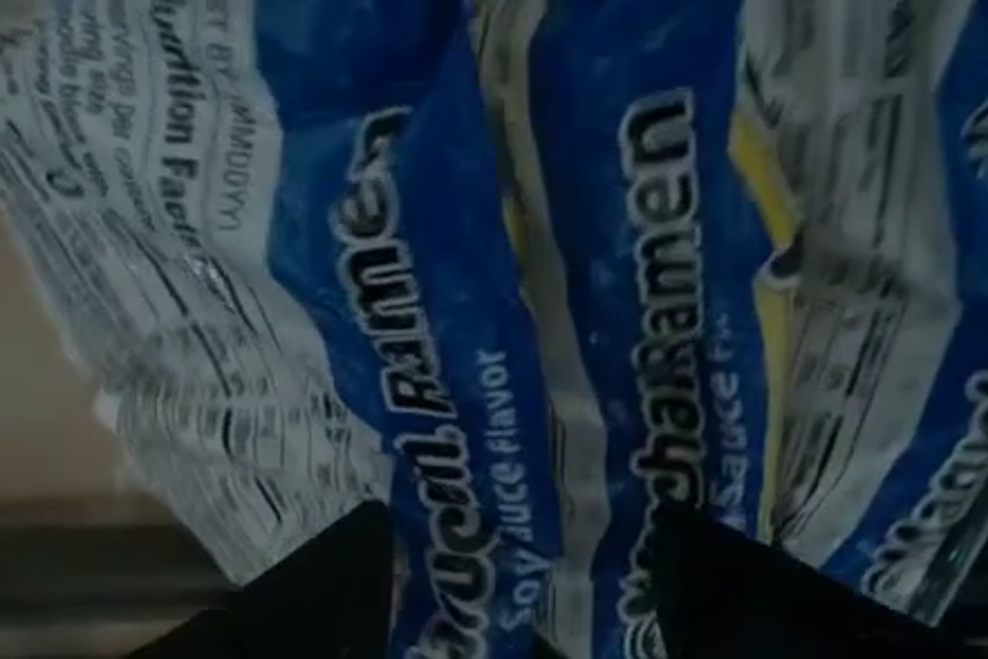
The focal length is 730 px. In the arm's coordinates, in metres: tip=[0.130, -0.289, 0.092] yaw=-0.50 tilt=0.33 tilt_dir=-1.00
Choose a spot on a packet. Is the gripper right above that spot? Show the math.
Packet: pixel (231, 149)
Spot straight below the gripper: (527, 529)
Offset right in the image ≈ -0.035 m
Offset up in the image ≈ 0.054 m
Image right, in the arm's axes = (cos(yaw), sin(yaw)) = (cos(-0.50), sin(-0.50)) = (0.878, -0.479)
Image up, in the arm's axes = (-sin(yaw), cos(yaw)) = (0.479, 0.878)
Move = offset right * image right + offset up * image up = -0.035 * (0.878, -0.479) + 0.054 * (0.479, 0.878) = (-0.005, 0.064) m
New position = tip + move = (0.130, -0.289) + (-0.005, 0.064) = (0.125, -0.225) m
Distance to move = sqrt((-0.005)^2 + 0.064^2) = 0.064 m
Lined up (within 0.02 m)? 0.064 >= 0.02, so no
